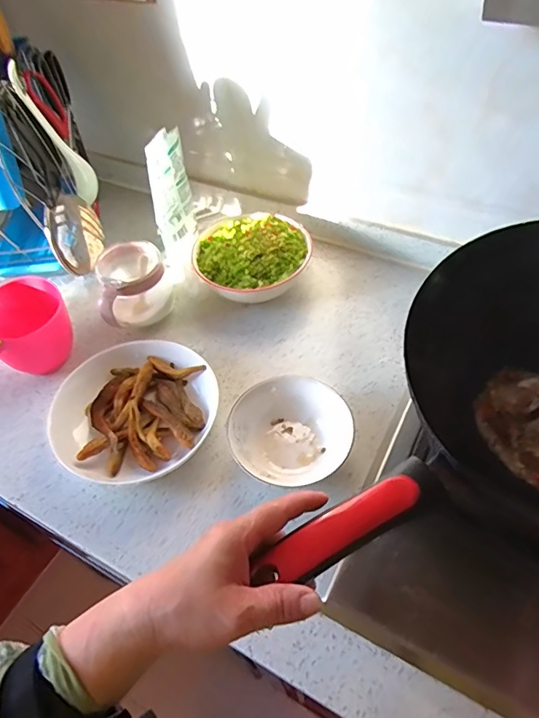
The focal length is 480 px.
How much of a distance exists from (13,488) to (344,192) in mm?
594

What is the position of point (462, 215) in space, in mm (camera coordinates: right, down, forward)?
(265, -198, 657)

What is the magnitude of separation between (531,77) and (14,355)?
659mm

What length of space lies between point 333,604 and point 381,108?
1.914ft

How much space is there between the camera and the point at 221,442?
0.567 m

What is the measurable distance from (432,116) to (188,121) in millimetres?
567

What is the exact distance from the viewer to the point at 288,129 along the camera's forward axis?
695mm

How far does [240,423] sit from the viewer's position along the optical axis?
0.547 m

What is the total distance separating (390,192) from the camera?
0.683 metres

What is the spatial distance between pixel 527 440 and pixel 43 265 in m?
0.713

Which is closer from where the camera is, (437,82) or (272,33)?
(437,82)

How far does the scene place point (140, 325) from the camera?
0.675 meters

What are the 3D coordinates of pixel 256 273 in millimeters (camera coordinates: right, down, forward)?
(-17, -117, 655)

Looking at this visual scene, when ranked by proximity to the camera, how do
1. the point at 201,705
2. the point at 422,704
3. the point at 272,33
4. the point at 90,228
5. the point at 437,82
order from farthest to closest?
the point at 201,705 > the point at 90,228 > the point at 272,33 > the point at 437,82 > the point at 422,704

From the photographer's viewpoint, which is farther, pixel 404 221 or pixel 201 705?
pixel 201 705

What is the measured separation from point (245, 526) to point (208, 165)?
0.663 m

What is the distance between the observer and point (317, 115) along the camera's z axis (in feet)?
2.179

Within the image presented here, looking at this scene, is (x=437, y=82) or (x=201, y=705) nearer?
(x=437, y=82)

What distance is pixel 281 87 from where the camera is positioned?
0.663 meters

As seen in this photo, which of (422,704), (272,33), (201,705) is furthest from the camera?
(201,705)

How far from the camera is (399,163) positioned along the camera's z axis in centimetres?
65.0

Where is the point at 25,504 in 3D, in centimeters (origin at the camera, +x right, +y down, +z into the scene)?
(-27.6, 16.4, 54.0)

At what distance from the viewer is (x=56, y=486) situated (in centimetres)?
54.7
